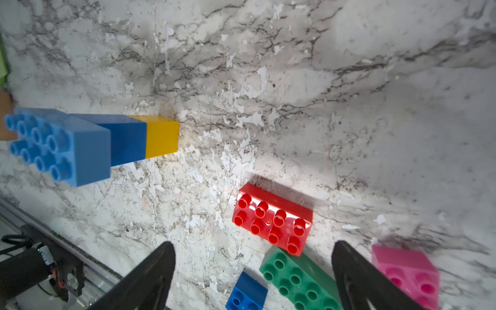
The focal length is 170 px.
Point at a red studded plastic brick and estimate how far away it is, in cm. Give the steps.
Position in the image: (278, 220)
Opposite edges: (236, 203), (308, 235)
Apparent size = sqrt((308 - 236)**2 + (235 - 203)**2) = 79 px
True size ~ 6.1 cm
Depth = focal length * true size / apparent size = 170 * 6.1 / 79 = 13.1 cm
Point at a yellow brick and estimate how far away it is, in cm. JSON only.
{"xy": [162, 128], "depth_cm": 16.8}
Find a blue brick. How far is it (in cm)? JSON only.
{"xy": [62, 143], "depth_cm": 9.5}
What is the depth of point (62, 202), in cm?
31.2
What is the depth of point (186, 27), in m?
0.165
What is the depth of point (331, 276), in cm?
15.2
